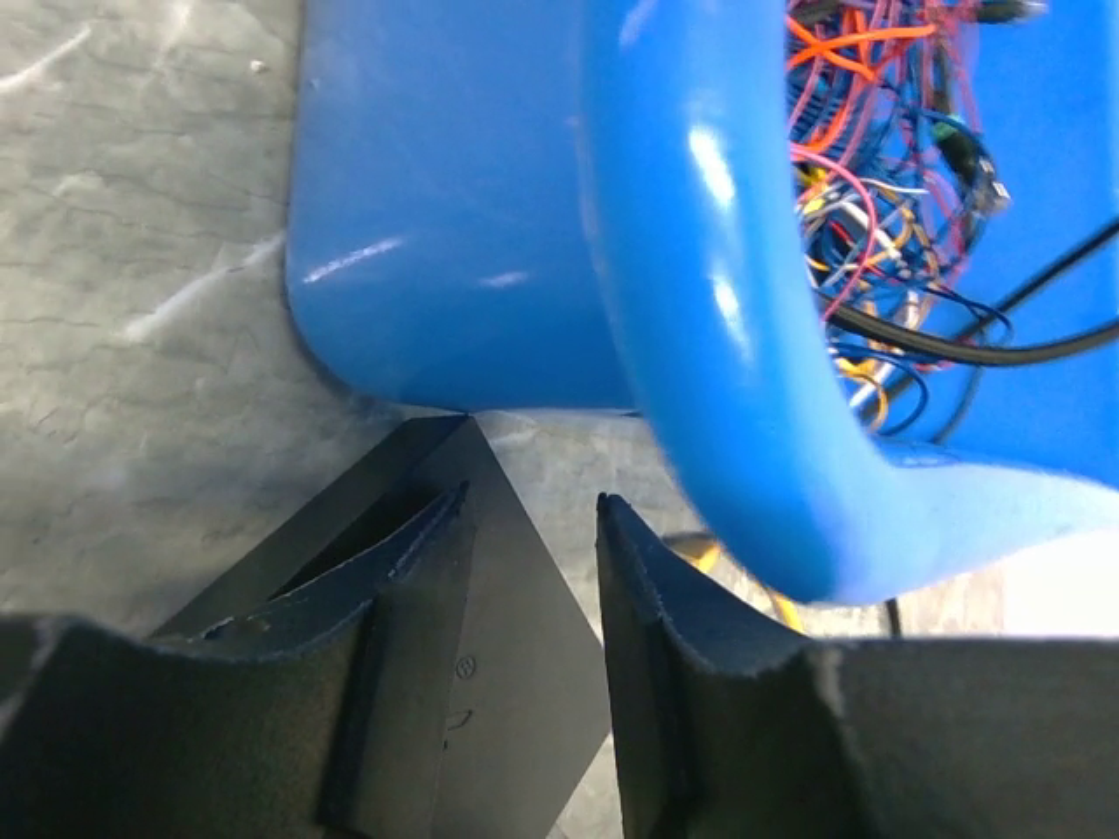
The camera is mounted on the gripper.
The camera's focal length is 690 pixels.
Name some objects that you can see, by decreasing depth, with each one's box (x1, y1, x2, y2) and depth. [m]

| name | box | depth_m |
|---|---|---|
| black cable | [925, 287, 1014, 346] | 0.355 |
| black cable | [930, 367, 984, 446] | 0.354 |
| black cable | [829, 306, 1119, 367] | 0.213 |

